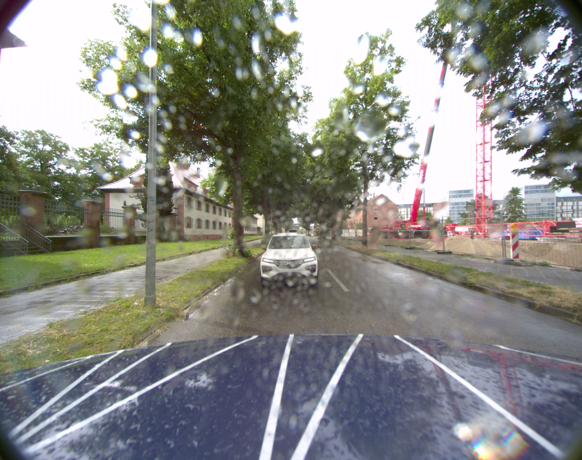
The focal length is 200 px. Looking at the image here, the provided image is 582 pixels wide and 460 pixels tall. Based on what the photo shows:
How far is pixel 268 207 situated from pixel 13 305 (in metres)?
18.2

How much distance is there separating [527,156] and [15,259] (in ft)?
64.8

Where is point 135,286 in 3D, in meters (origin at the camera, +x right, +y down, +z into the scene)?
(-4.52, 1.57, 5.90)

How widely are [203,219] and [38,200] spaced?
22.2 meters

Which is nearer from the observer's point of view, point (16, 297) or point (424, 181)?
point (16, 297)

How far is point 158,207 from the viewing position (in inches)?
966

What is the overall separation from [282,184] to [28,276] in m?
20.1

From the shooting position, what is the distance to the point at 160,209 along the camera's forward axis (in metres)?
24.1

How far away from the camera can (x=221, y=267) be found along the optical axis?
28.8 ft

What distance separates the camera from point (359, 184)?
2528 centimetres

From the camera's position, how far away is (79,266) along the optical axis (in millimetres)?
8210

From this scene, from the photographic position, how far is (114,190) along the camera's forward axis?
27461mm

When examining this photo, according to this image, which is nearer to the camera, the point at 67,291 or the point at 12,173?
the point at 67,291

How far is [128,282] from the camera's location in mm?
6363

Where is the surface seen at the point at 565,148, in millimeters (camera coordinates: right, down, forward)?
(6013, -1834, 4498)

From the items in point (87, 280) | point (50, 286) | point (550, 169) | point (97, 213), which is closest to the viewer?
point (550, 169)

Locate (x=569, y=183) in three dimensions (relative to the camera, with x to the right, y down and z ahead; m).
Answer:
(7.35, -1.29, 5.42)

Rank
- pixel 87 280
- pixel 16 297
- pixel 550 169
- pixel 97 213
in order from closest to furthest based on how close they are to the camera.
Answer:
1. pixel 16 297
2. pixel 550 169
3. pixel 87 280
4. pixel 97 213

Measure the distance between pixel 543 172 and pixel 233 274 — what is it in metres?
9.40

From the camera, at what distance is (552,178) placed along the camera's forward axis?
5.27 meters

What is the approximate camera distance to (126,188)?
89.0 ft

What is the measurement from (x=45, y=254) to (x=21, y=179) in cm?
2226

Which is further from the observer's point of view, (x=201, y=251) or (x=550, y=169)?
(x=201, y=251)
